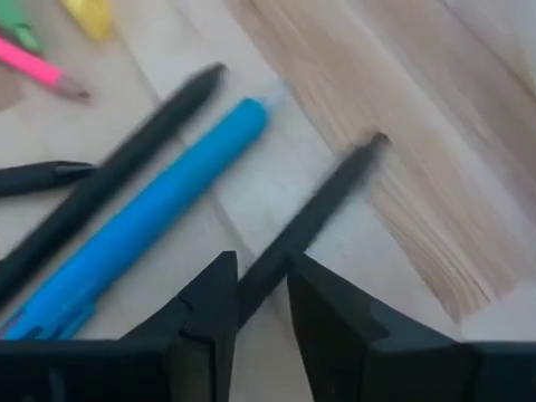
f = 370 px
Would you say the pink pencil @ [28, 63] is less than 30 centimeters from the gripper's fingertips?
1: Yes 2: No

1

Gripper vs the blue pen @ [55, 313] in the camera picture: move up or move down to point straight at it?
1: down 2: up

1

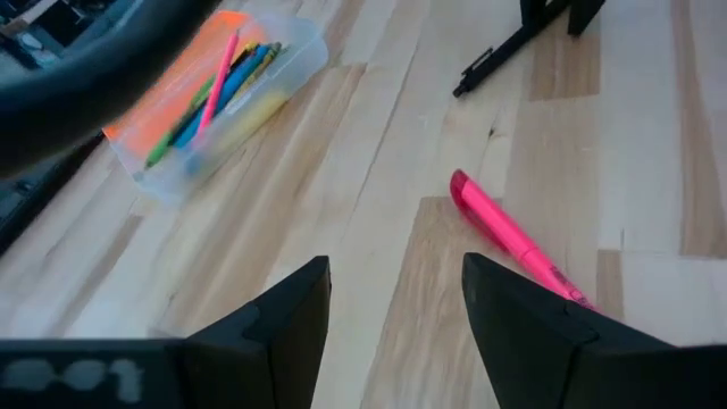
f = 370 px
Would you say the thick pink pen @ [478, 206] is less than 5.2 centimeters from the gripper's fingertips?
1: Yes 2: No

2

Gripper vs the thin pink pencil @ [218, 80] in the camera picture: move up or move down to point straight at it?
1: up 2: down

1

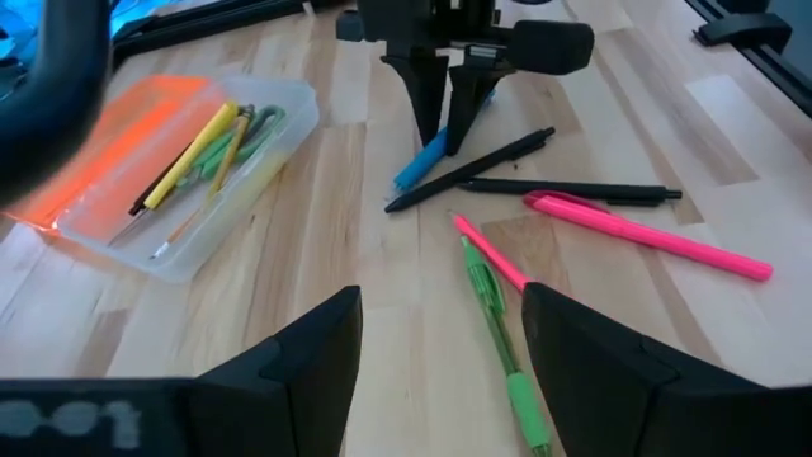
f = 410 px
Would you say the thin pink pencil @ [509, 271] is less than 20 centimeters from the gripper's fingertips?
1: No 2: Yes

2

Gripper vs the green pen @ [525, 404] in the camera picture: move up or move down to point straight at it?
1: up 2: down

2

